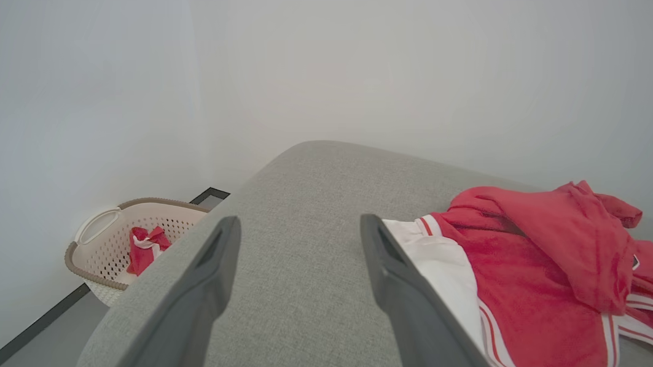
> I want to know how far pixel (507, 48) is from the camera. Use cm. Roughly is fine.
51
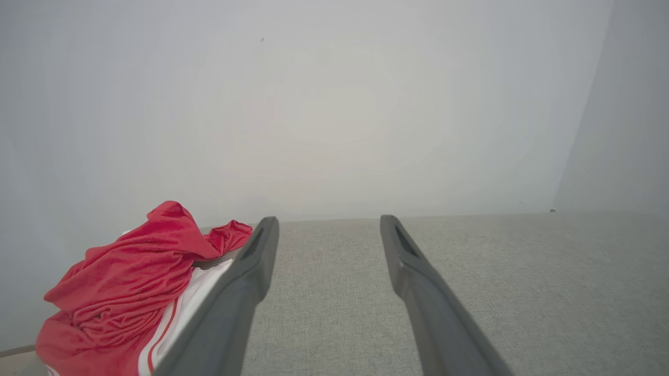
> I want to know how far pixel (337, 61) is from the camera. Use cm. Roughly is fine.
52
